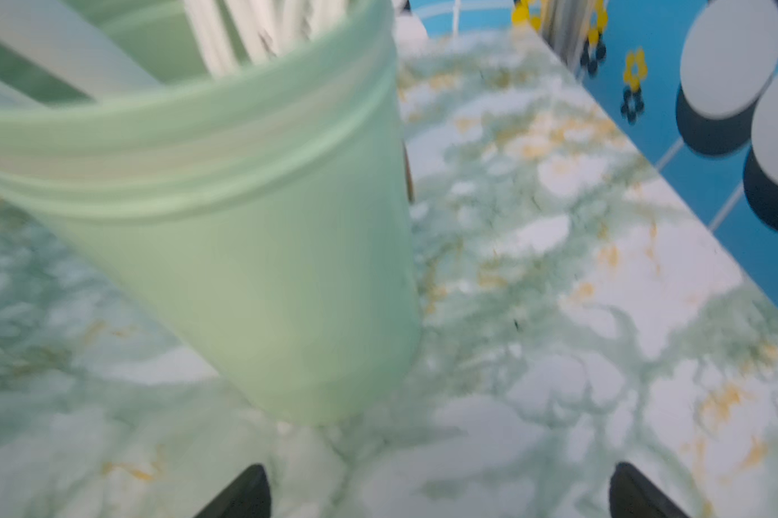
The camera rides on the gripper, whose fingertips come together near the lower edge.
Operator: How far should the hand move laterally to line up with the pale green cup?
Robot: 43mm to the left, more or less.
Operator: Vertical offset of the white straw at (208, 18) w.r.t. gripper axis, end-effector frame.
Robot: The white straw at (208, 18) is 101mm up.
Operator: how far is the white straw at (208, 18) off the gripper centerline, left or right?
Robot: About 69mm to the left, I think.
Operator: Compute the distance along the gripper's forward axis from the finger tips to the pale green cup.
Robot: 14mm.
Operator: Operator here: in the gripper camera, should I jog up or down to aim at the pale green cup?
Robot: Camera frame says up.
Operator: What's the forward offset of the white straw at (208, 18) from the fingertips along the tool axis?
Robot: 72mm ahead.
